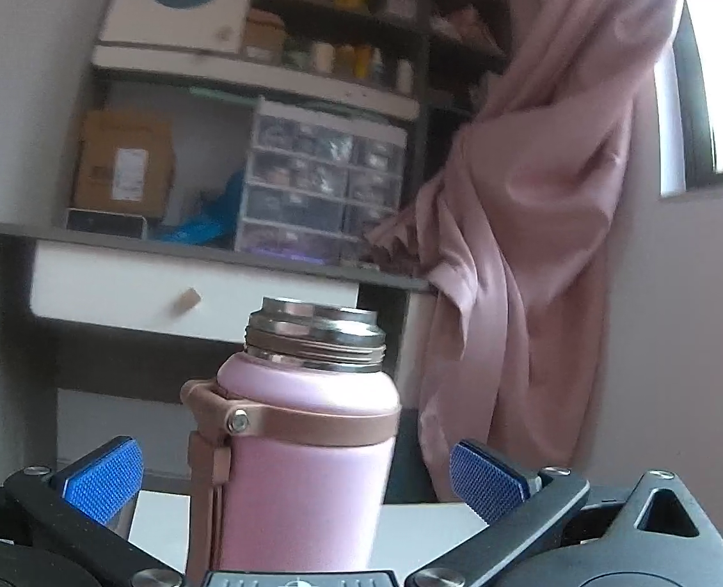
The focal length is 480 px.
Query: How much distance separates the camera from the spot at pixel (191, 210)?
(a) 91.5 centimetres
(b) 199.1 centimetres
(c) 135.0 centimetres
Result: (c)
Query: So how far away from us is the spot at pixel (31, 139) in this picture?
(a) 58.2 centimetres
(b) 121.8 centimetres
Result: (b)
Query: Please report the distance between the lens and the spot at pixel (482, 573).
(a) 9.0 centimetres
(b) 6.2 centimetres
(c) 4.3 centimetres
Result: (b)
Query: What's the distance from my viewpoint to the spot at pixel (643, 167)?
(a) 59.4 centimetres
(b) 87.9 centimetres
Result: (b)
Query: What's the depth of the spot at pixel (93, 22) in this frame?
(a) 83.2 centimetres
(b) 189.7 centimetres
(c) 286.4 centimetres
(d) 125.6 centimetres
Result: (d)
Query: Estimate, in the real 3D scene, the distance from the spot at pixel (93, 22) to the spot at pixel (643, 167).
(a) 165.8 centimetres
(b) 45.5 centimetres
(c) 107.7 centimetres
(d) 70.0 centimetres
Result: (a)
